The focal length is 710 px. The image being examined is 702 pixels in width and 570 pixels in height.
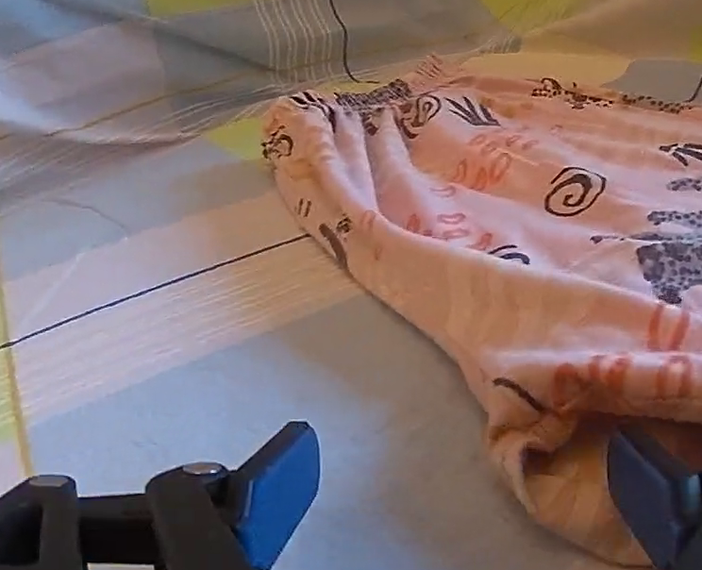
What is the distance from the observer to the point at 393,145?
0.364 meters

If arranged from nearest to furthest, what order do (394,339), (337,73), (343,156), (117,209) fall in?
(394,339) < (343,156) < (117,209) < (337,73)

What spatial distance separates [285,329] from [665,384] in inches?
5.68

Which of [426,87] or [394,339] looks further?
[426,87]

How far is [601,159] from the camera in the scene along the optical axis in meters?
0.326

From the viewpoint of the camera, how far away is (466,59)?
590 mm

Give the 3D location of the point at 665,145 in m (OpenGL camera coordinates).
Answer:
(0.158, 0.071, -0.326)

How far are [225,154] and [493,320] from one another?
30.3 cm

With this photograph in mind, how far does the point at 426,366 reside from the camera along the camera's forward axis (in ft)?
0.729

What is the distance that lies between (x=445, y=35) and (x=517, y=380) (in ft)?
1.761

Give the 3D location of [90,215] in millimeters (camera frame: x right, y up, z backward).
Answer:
(-159, 40, -404)

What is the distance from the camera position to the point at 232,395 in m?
0.225

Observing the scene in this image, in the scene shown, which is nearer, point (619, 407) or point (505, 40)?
point (619, 407)

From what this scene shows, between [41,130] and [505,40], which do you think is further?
[505,40]

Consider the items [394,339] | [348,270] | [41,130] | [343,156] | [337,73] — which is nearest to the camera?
[394,339]

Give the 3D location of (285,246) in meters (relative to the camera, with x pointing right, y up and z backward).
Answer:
(-0.030, 0.017, -0.318)

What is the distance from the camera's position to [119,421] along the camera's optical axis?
22.1 cm

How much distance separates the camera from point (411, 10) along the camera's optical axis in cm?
61.5

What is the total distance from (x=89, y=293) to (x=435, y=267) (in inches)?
6.69

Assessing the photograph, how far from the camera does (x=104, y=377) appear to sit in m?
0.245

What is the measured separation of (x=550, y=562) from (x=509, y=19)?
0.584 meters

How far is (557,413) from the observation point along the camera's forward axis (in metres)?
0.163

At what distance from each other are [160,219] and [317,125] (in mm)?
101
